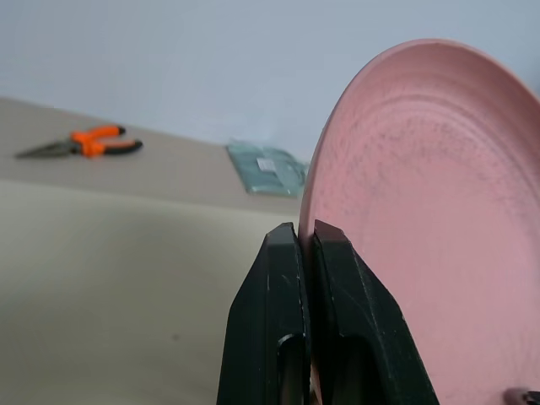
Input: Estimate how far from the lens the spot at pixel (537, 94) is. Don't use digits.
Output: Seventeen centimetres
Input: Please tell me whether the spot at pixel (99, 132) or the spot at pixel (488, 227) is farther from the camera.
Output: The spot at pixel (99, 132)
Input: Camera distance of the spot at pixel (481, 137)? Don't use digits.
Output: Eighteen centimetres
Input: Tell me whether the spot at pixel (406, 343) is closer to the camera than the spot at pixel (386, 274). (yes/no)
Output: Yes
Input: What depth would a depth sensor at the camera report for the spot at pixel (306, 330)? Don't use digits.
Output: Six centimetres
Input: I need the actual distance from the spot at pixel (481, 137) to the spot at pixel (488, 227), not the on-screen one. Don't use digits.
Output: Five centimetres
